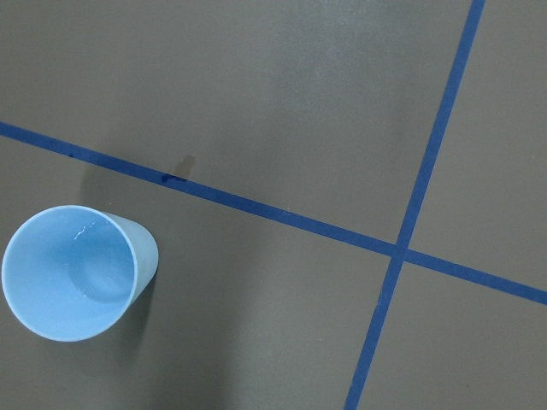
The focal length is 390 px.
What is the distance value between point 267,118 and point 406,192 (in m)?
0.122

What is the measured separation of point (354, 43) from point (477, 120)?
113 mm

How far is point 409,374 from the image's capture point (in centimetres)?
30.7

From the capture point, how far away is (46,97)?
303mm

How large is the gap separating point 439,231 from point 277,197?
0.129 m

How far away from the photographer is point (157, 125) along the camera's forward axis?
304mm

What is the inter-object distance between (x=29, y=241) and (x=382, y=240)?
0.242m

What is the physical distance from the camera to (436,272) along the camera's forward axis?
30.7 centimetres

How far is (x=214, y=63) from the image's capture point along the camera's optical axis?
0.304 m

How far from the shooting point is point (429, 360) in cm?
30.7

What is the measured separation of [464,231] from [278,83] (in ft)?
0.607

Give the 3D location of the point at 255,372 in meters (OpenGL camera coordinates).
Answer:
(-0.014, -0.132, -0.306)

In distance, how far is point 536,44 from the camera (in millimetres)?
306

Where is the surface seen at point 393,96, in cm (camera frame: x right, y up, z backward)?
(9.3, 8.3, -30.6)

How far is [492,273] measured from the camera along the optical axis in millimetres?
307

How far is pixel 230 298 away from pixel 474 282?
19.1 cm

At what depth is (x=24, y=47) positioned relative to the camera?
303 mm

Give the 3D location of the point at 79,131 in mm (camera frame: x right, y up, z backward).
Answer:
(-149, 55, -304)
